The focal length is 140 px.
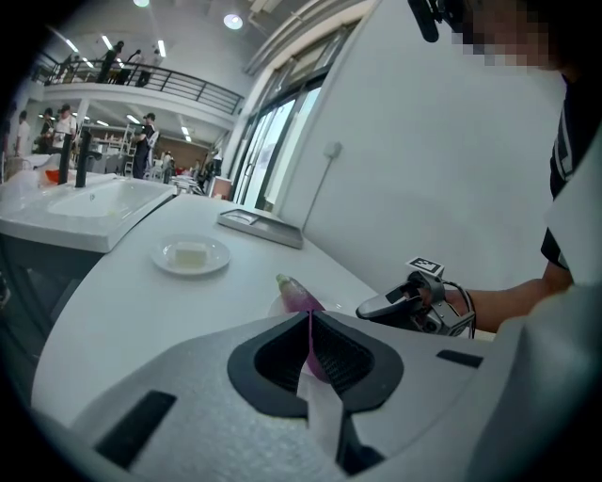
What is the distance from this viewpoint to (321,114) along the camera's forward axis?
849 millimetres

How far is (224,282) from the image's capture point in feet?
0.728

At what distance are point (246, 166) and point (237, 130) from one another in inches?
77.91

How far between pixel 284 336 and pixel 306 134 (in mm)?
1240

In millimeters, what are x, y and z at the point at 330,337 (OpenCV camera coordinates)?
(16, 59, 77)

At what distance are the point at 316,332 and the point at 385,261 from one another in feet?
1.721

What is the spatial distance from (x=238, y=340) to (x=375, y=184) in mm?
685

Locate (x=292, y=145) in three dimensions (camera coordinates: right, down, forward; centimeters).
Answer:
(-16.2, -128.3, 168.8)

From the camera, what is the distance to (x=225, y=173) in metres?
3.762

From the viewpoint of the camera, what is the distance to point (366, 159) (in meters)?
0.602

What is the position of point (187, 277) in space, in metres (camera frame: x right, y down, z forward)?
(-0.191, 0.059, 0.192)

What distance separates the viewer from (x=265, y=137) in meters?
2.384

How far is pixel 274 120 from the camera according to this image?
7.388 ft

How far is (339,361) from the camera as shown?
0.069 m

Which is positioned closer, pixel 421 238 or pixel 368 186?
pixel 421 238

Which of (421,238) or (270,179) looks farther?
(270,179)

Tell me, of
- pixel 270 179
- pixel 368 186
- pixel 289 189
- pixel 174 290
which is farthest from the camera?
pixel 270 179

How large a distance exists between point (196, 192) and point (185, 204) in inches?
144.07

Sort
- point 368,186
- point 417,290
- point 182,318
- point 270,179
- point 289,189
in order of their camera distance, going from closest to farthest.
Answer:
point 182,318 < point 417,290 < point 368,186 < point 289,189 < point 270,179

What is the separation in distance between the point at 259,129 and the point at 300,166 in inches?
115.21

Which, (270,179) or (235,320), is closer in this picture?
(235,320)

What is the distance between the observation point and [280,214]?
1079 mm

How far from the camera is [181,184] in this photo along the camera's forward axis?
9.147 ft
